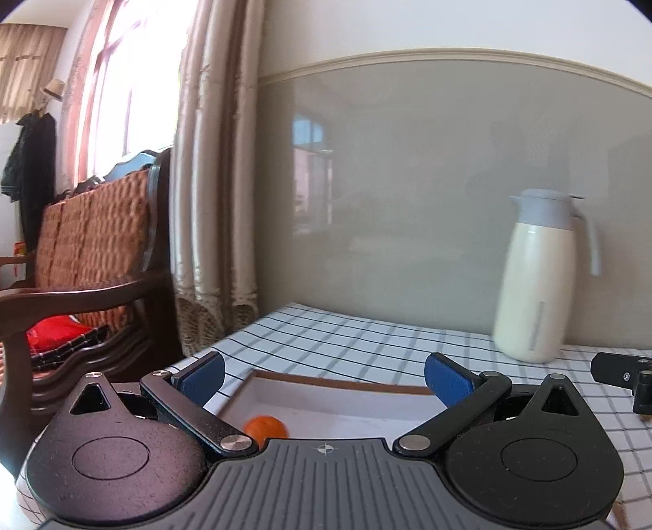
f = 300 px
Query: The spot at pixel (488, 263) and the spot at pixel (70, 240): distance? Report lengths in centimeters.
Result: Somewhere around 148.7 centimeters.
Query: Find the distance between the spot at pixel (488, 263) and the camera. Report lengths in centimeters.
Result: Approximately 51.0 centimeters.
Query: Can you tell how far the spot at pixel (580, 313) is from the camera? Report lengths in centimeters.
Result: 43.9 centimeters, roughly.
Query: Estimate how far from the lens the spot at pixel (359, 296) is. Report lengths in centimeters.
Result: Estimated at 63.6 centimeters.
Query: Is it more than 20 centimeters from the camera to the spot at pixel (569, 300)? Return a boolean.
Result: True
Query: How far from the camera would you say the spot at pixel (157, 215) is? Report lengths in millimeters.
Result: Roughly 672 millimeters from the viewpoint.
